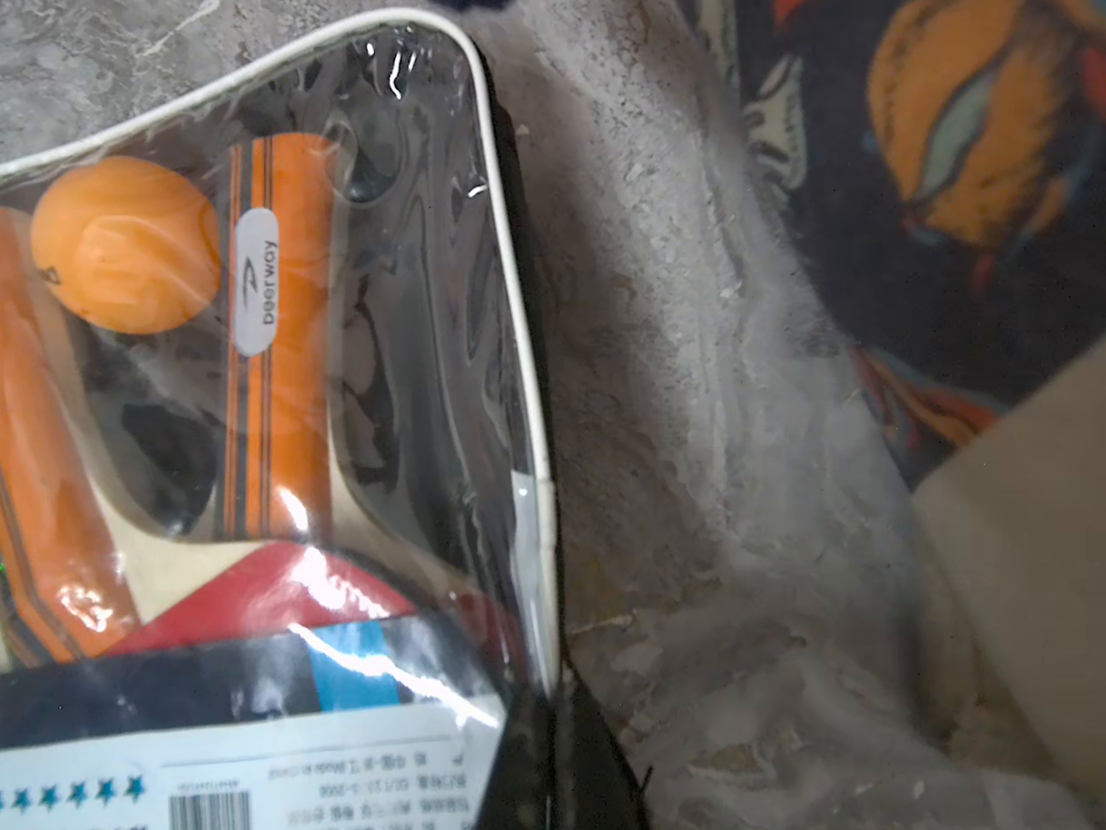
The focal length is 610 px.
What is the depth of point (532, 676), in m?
0.10
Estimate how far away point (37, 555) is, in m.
0.12
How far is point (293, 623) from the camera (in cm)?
11.4
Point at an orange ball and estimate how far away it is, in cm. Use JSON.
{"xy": [123, 231], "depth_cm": 14.1}
